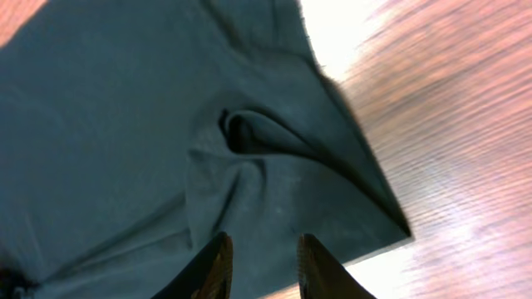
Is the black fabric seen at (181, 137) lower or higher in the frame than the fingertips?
Higher.
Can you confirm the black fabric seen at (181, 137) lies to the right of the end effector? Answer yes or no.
No.
